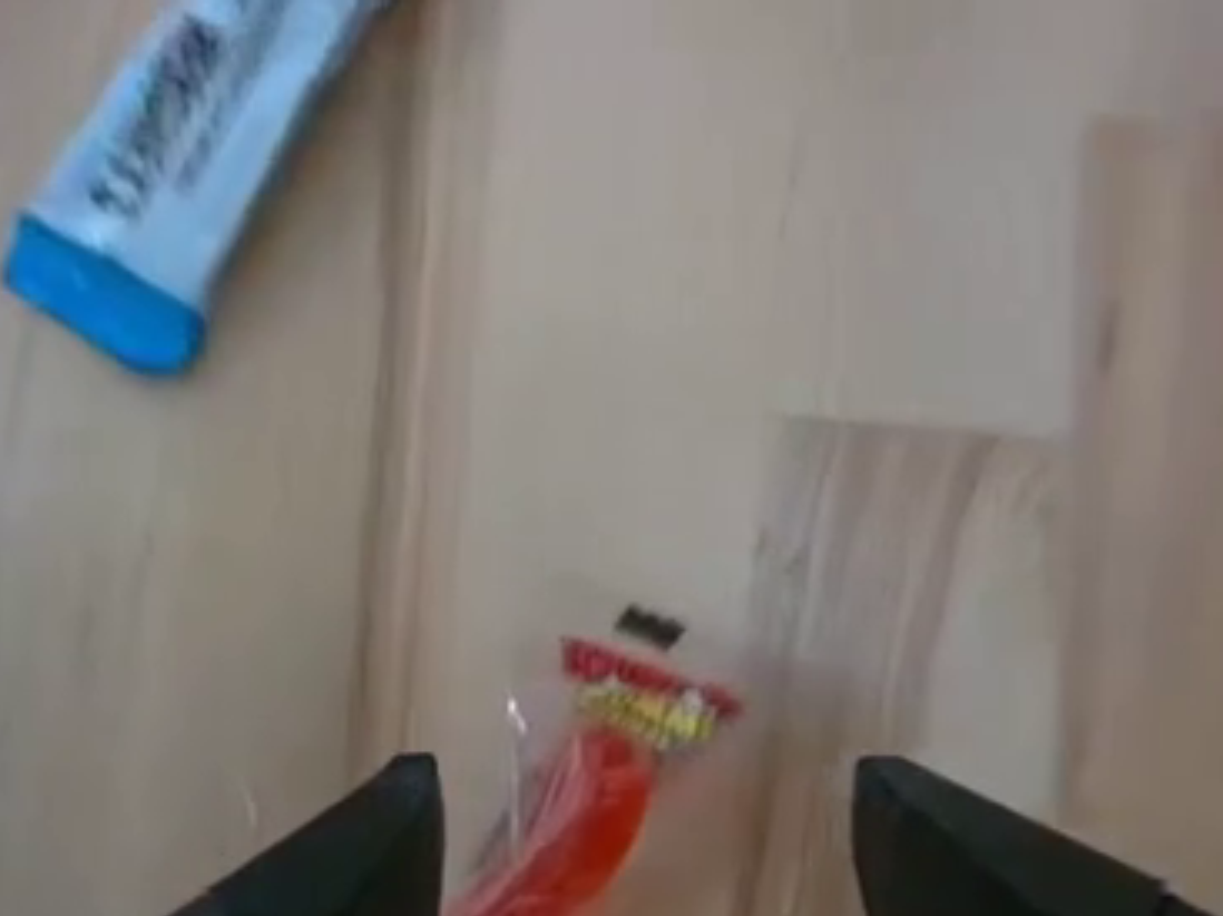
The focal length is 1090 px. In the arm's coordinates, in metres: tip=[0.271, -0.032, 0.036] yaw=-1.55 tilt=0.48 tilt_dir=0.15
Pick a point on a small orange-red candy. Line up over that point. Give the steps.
Small orange-red candy: pixel (546, 887)
Where the gripper would land: (647, 785)
Gap right in the image: about -0.014 m
Gap up in the image: about -0.014 m
Image right, in the arm's axes = (cos(yaw), sin(yaw)) = (cos(-1.55), sin(-1.55)) = (0.021, -1.000)
Image up, in the arm's axes = (-sin(yaw), cos(yaw)) = (1.000, 0.021)
Move = gap right * image right + gap up * image up = -0.014 * (0.021, -1.000) + (-0.014) * (1.000, 0.021) = (-0.014, 0.014) m
New position = tip + move = (0.271, -0.032) + (-0.014, 0.014) = (0.257, -0.018) m
Distance to move = sqrt((-0.014)^2 + 0.014^2) = 0.01980 m
Lined up to begin with (within 0.02 m)? 0.01980 < 0.02, so yes
